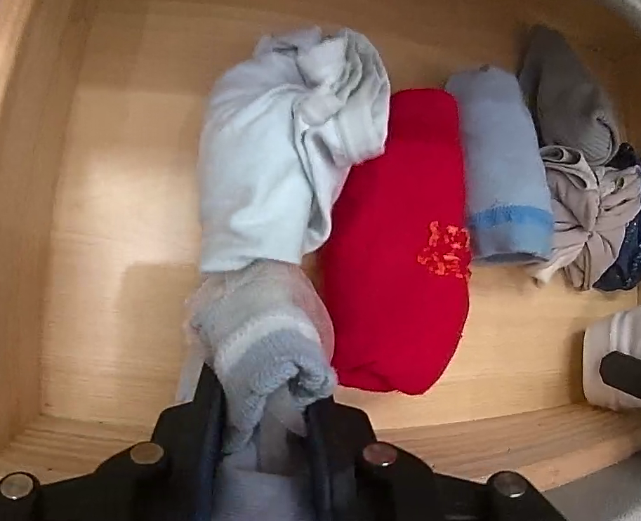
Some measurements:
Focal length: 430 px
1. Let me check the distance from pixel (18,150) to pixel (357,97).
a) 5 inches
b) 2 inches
a) 5 inches
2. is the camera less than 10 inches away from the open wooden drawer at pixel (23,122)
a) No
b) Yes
b) Yes
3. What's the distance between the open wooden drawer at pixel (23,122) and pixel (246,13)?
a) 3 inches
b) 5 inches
b) 5 inches
